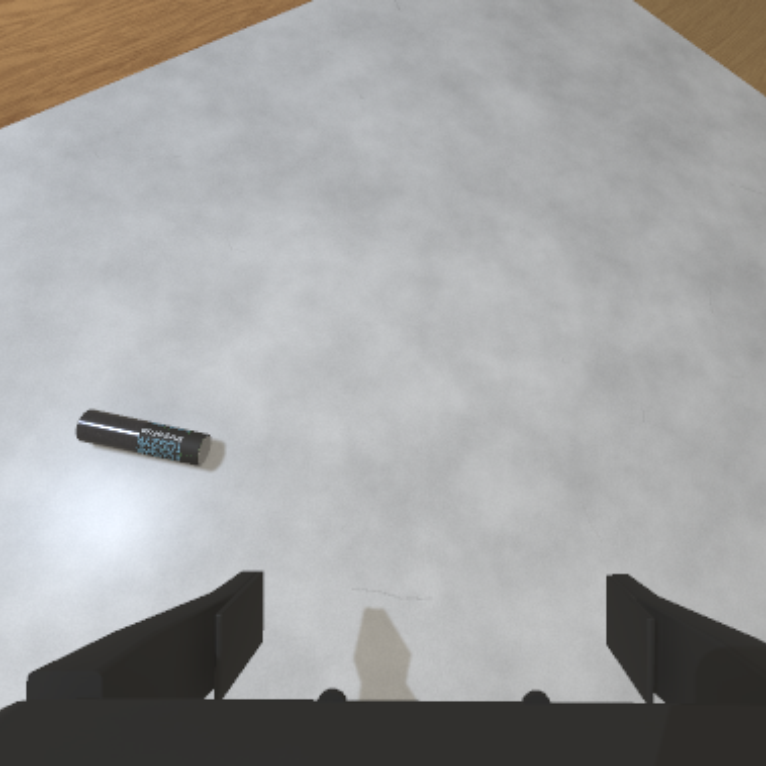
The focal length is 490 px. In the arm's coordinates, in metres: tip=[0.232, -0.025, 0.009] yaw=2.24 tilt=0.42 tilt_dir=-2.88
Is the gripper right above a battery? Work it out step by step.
Battery: at (144, 437)
Going straight down, the gripper lands at: (404, 602)
Offset right in the image ≈ -0.113 m
Offset up in the image ≈ 0.063 m
Image right, in the arm's axes = (cos(yaw), sin(yaw)) = (cos(2.24), sin(2.24)) = (-0.620, 0.784)
Image up, in the arm's axes = (-sin(yaw), cos(yaw)) = (-0.784, -0.620)
Move = offset right * image right + offset up * image up = -0.113 * (-0.620, 0.784) + 0.063 * (-0.784, -0.620) = (0.021, -0.128) m
New position = tip + move = (0.232, -0.025) + (0.021, -0.128) = (0.253, -0.153) m
Distance to move = sqrt(0.021^2 + (-0.128)^2) = 0.130 m
Lined up (within 0.02 m)? 0.130 >= 0.02, so no
